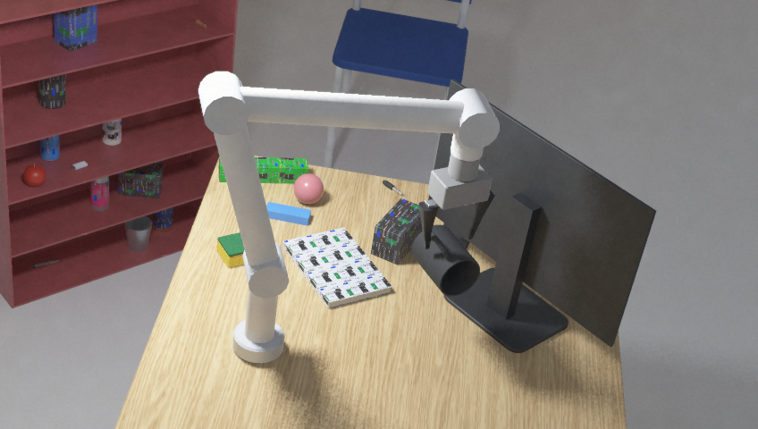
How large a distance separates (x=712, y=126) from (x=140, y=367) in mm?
3349

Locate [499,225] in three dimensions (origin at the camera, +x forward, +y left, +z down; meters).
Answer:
(2.446, -0.237, 0.022)

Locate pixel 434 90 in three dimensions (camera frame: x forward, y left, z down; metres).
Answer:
(4.957, -0.223, -0.495)

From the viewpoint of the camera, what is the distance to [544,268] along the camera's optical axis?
7.828ft

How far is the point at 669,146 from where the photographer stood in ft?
15.890

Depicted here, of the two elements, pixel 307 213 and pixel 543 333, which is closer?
pixel 543 333

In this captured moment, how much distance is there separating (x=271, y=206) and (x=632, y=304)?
5.655 feet

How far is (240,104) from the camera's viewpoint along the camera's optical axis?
1.962 meters

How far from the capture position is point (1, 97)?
319.4 centimetres

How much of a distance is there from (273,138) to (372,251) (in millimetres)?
1979

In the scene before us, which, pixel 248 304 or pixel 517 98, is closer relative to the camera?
pixel 248 304

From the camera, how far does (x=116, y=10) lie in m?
3.513

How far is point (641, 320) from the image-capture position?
3940mm

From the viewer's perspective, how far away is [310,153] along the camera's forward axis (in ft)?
14.677

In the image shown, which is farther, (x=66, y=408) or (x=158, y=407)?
(x=66, y=408)

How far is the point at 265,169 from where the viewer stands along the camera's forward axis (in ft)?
9.021

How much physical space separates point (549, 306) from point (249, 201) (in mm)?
746
